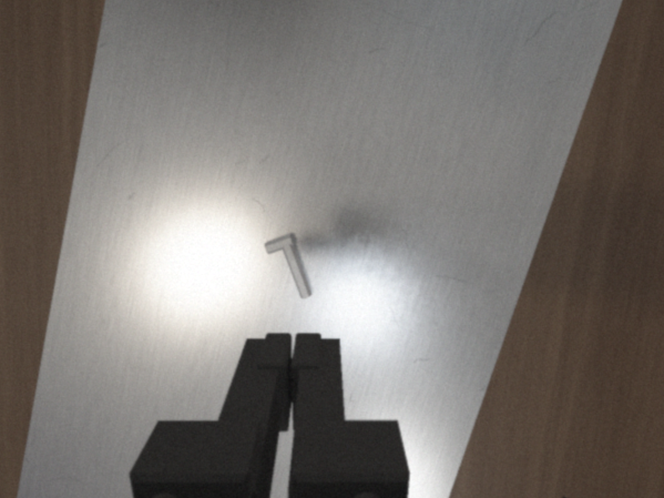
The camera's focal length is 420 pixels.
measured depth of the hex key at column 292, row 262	23 centimeters
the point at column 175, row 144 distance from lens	23 centimeters
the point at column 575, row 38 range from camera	22 centimeters
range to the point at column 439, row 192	23 centimeters
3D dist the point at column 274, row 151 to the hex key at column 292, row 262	6 centimeters
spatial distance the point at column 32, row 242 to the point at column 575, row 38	32 centimeters
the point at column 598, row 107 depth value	22 centimeters
